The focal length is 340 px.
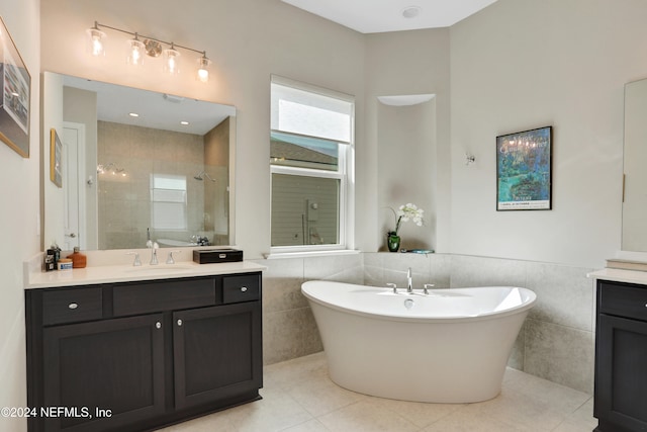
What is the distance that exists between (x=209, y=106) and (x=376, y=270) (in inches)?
86.8

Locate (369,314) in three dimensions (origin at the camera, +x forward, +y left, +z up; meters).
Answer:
(2.25, -0.30, -0.65)

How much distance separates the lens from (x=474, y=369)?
2266mm

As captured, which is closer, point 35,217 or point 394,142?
point 35,217

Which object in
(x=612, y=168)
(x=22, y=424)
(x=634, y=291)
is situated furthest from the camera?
(x=612, y=168)

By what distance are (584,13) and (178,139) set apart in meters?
3.17

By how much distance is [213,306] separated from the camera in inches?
86.0

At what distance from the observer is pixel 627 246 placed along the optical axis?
7.57 feet

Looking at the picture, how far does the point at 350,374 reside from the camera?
8.14 feet

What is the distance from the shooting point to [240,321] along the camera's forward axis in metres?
2.28

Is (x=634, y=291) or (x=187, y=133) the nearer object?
(x=634, y=291)

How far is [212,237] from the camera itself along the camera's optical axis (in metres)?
2.71

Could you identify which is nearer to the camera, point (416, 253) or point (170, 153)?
point (170, 153)

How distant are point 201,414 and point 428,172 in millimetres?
2909

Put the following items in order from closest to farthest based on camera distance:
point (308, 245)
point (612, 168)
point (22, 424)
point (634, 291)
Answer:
point (22, 424) → point (634, 291) → point (612, 168) → point (308, 245)

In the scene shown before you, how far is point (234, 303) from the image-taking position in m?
2.26

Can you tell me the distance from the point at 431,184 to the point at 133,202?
2.72 meters

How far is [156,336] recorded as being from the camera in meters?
1.99

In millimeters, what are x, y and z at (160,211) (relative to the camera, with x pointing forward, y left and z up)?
(2508, 1203, 30)

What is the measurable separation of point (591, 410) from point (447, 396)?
37.4 inches

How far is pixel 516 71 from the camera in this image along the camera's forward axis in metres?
2.94

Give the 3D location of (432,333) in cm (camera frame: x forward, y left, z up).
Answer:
(218, -69, -75)

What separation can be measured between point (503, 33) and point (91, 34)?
3242mm
